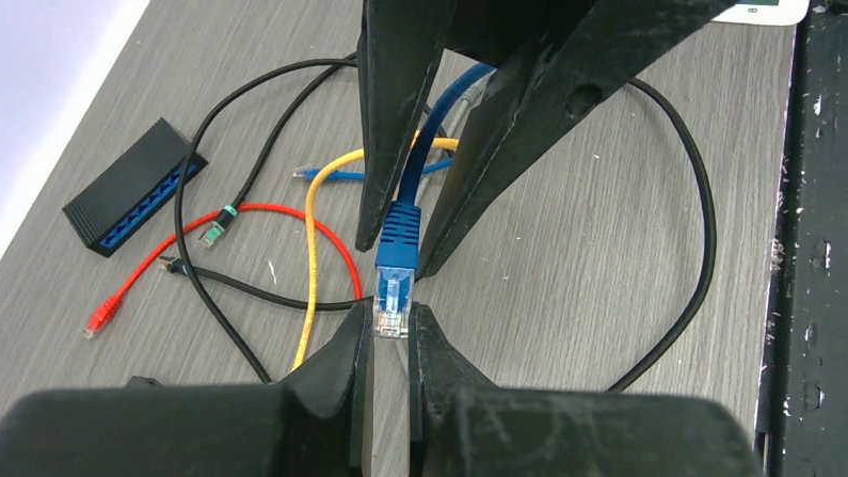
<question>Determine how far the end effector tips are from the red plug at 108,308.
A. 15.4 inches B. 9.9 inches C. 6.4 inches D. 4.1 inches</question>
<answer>A</answer>
